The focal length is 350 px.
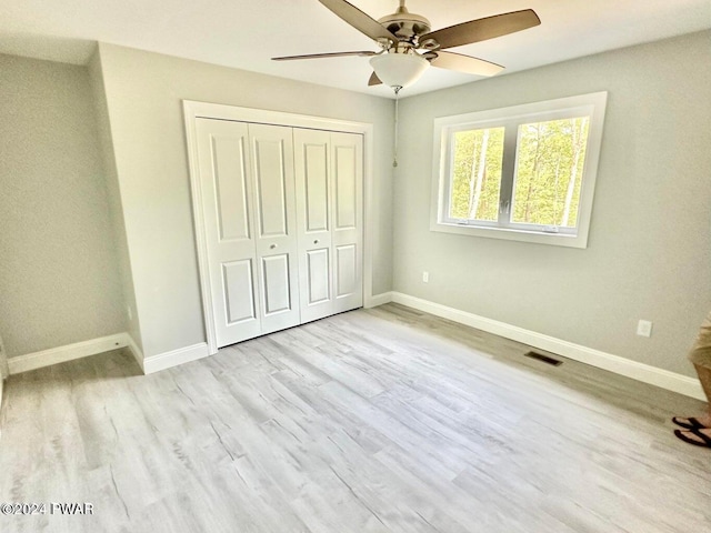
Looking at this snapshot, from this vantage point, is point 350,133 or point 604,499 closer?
point 604,499

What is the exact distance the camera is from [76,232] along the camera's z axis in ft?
9.66

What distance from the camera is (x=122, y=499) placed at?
1683 mm

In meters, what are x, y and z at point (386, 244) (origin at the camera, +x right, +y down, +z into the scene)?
(0.38, -0.27, 4.36)

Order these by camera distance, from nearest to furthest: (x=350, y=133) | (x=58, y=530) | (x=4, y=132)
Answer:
(x=58, y=530), (x=4, y=132), (x=350, y=133)

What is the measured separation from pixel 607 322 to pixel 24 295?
460 centimetres

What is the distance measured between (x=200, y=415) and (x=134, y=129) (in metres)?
2.04

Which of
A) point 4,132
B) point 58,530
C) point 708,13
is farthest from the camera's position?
point 4,132

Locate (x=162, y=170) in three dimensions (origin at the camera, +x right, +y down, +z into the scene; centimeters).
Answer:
(-146, -73, 267)

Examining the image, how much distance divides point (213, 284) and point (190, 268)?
25 cm

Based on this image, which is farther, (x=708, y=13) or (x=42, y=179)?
(x=42, y=179)

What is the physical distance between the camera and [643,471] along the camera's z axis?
183 centimetres

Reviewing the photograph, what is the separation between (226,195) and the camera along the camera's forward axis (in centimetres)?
301

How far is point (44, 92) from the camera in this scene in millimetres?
2662

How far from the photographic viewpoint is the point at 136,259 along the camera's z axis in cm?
265

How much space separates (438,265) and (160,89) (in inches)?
119

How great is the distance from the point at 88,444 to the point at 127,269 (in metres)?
1.31

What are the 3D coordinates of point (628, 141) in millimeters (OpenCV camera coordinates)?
(1945, -891, 2523)

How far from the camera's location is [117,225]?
290 centimetres

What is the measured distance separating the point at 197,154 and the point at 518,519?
3079 millimetres

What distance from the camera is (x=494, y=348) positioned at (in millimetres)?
3223

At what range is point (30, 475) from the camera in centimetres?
182

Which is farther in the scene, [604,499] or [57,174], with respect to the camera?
[57,174]
